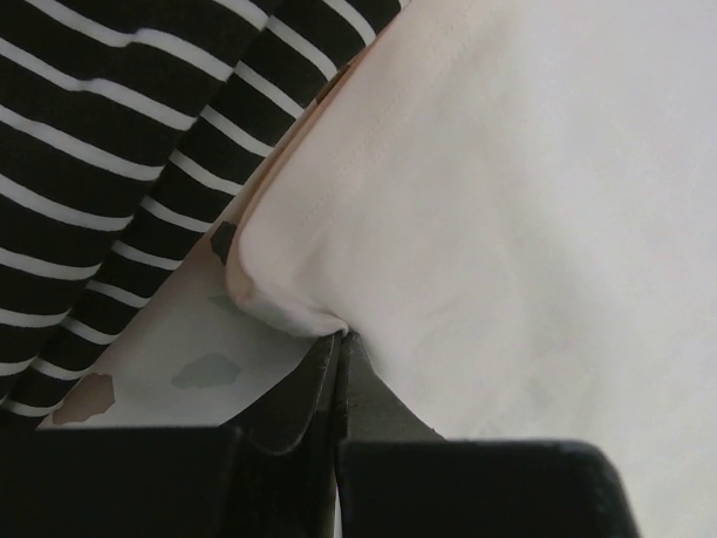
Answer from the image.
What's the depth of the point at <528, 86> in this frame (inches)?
Close to 5.7 in.
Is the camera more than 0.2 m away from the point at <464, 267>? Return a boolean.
false
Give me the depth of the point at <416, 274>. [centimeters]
Around 15.3 cm.
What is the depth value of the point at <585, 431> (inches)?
7.5 in.
